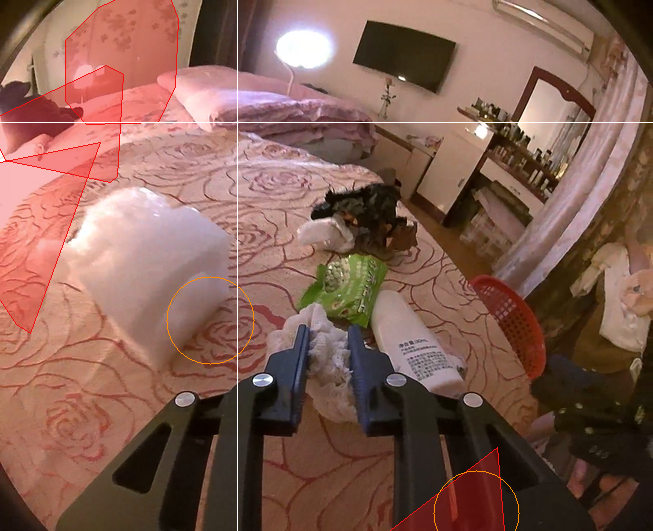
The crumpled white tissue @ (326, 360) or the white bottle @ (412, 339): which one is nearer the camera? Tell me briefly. Going with the crumpled white tissue.
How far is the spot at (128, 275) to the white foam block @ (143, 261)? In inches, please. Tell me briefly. About 0.4 in.
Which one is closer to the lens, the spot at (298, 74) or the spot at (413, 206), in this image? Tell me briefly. It looks like the spot at (413, 206) is nearer.
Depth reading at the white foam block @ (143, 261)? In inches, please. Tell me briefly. Looks like 3.7 in.
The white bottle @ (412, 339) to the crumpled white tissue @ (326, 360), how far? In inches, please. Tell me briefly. I'd say 2.6 in.
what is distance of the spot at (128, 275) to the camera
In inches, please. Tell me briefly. 3.5 in, roughly.
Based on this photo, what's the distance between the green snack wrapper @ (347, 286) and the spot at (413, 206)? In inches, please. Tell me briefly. roughly 66.7 in
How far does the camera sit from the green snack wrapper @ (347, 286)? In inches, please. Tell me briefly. It's roughly 7.2 in from the lens.
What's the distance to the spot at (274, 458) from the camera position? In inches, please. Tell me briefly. It's roughly 4.4 in from the lens.
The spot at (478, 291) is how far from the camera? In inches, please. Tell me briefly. Somewhere near 15.5 in.
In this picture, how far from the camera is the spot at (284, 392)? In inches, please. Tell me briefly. Roughly 2.9 in from the viewpoint.
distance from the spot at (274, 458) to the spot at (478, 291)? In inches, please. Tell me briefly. The distance is about 16.5 in.
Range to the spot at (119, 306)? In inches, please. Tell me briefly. That's 3.3 in.
